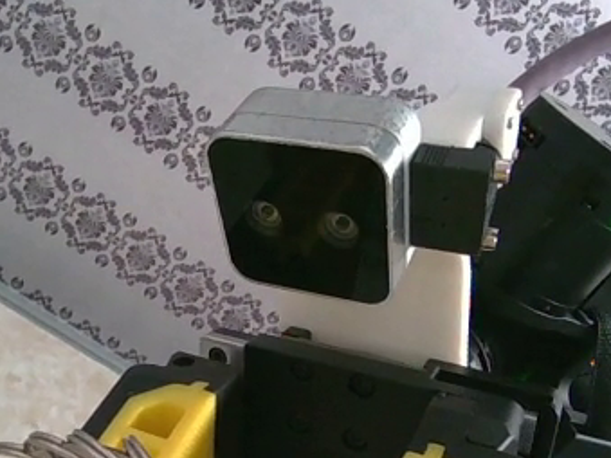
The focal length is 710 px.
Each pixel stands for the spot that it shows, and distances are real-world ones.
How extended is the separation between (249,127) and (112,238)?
587 mm

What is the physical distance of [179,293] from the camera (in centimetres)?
73.3

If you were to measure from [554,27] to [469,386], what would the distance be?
53.0 centimetres

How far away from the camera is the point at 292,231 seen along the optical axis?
162 millimetres

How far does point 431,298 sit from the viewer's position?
175mm

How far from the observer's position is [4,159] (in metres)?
0.681

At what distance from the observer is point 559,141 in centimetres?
22.1

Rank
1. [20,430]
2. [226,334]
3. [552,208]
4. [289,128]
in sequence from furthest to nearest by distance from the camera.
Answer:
[20,430], [552,208], [226,334], [289,128]

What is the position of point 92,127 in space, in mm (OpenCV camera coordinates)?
(-200, -94, 669)

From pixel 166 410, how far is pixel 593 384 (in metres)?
0.165

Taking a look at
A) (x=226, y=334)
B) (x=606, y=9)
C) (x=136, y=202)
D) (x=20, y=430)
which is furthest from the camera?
(x=136, y=202)

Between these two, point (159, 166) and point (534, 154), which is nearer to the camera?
point (534, 154)

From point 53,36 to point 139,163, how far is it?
133 millimetres

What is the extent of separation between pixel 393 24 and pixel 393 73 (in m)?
0.041

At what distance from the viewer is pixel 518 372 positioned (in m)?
0.259

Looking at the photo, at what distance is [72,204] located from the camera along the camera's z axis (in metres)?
0.699

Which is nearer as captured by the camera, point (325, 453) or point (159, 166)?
point (325, 453)

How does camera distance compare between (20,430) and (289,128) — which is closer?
(289,128)

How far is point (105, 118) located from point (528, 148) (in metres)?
0.514

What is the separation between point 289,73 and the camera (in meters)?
0.649

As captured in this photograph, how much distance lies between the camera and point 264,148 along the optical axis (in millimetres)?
152

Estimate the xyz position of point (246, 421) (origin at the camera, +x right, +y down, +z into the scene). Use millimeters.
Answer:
(-16, 52, 187)

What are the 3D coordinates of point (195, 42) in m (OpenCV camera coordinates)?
(-0.097, -0.162, 0.639)
